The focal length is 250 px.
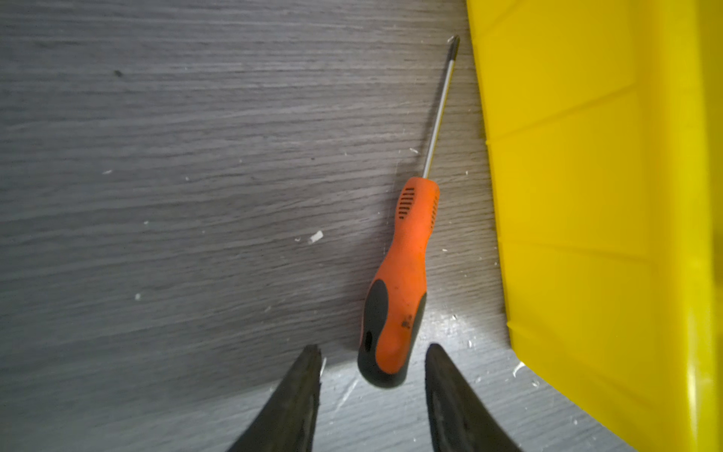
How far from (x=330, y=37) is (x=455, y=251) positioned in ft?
0.37

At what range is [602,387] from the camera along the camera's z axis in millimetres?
92

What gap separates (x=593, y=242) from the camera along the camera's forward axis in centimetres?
8.7

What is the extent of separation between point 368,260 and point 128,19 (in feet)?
0.43

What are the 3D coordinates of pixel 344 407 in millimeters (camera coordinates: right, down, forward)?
(-10, 83, 119)

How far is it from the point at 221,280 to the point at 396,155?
3.67 inches

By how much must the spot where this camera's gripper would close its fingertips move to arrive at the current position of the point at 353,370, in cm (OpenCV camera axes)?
(-0.5, 1.6, 2.6)

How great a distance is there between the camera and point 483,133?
13.2 cm

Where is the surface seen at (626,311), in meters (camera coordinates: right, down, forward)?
(0.083, 0.027, 0.080)

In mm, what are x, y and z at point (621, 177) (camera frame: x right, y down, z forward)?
(77, -12, 76)

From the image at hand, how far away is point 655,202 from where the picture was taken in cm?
6.9

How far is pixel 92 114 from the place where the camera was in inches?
3.69

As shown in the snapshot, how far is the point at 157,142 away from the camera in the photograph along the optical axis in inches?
3.89

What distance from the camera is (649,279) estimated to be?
2.87 inches

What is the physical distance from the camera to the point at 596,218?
0.09 metres

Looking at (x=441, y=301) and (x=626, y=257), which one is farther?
(x=441, y=301)

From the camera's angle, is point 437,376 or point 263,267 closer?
point 437,376

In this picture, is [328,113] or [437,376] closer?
[437,376]

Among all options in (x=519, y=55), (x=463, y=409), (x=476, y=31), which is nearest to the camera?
(x=463, y=409)

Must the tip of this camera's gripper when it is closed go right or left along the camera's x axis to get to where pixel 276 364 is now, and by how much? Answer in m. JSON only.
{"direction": "left", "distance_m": 0.039}

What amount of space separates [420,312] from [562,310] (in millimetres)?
59

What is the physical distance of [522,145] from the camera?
0.359 ft

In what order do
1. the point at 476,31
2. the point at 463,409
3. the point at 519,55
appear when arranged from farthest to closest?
the point at 476,31, the point at 519,55, the point at 463,409

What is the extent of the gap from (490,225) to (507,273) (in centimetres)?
2.4

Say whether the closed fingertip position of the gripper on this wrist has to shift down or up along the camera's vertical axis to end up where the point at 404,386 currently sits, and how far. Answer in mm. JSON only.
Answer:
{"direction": "down", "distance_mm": 27}

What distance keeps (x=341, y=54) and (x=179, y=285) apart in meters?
0.12

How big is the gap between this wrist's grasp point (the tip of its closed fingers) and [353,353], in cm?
2.7
